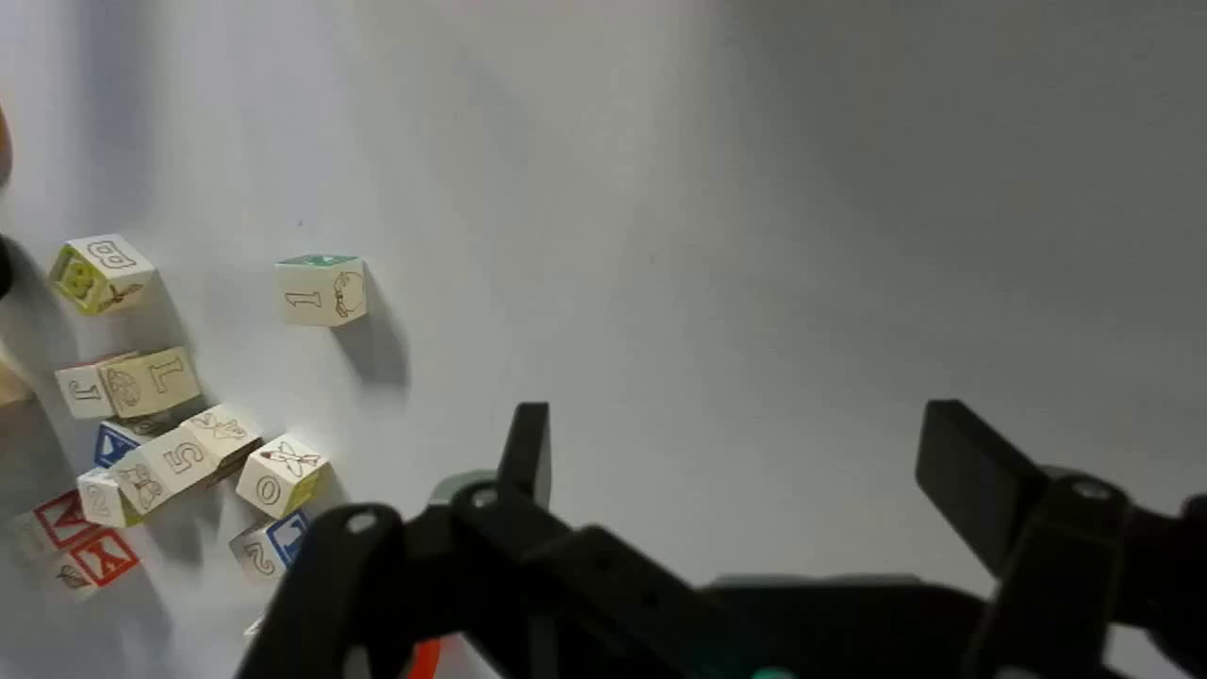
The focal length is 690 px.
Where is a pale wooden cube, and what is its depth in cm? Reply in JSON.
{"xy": [321, 279], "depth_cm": 33.7}
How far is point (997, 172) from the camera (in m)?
0.278
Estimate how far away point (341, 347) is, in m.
0.380
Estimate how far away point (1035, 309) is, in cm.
29.0
